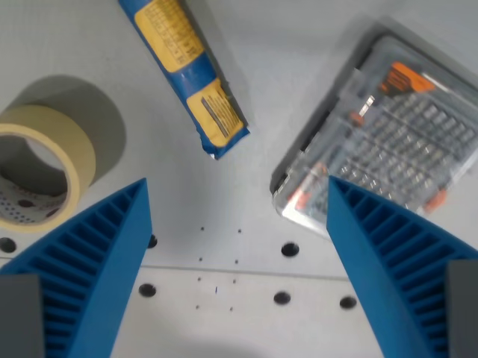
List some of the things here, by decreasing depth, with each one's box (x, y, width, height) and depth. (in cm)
1. beige tape roll: [0, 105, 96, 128], 39.0 cm
2. blue yellow snack bar: [120, 0, 129, 159], 32.9 cm

